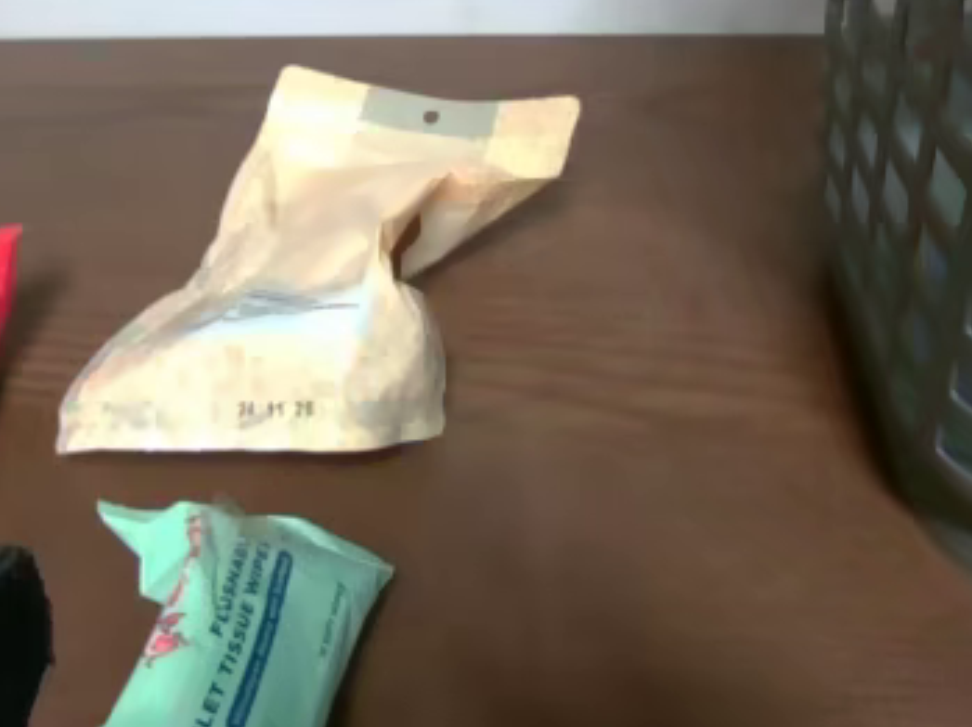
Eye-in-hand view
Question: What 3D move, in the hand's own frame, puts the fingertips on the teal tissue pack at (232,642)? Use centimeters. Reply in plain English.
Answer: That's 5.7cm left, 9.8cm down and 8.3cm forward.

